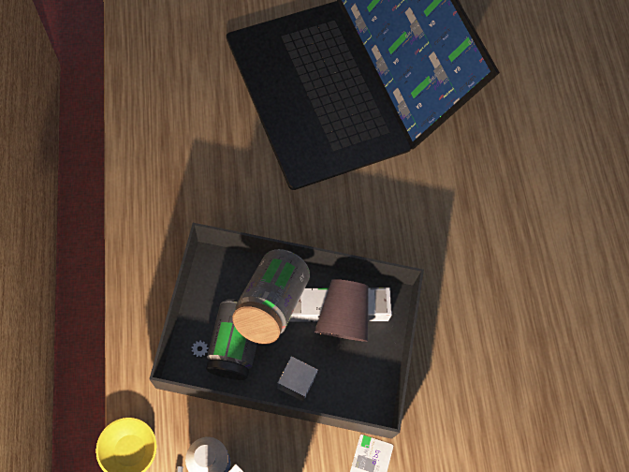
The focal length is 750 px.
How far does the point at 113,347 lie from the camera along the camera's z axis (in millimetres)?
1202

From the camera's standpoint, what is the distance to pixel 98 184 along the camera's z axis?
224.8cm

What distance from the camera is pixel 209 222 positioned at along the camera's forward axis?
129.4cm

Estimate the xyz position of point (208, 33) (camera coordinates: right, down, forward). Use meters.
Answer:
(-0.205, -0.390, 1.440)

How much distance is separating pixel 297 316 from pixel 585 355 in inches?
18.91

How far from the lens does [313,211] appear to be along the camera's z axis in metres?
1.314

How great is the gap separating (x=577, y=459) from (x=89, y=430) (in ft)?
4.254

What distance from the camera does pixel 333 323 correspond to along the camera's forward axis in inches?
45.19

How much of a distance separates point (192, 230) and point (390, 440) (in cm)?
45.6

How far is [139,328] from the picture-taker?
3.992 ft

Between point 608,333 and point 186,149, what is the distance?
791 mm

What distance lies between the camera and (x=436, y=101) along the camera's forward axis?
4.288 feet

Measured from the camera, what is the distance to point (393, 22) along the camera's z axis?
53.85 inches

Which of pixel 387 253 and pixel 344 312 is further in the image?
pixel 387 253

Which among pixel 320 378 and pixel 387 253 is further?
pixel 387 253

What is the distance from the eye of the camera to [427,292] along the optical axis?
1.270 meters

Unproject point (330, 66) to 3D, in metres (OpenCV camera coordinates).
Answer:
(0.031, -0.320, 1.415)

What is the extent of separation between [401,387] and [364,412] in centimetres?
7.4

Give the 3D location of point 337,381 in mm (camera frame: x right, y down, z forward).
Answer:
(37, 233, 1201)

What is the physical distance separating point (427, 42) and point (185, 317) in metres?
0.629
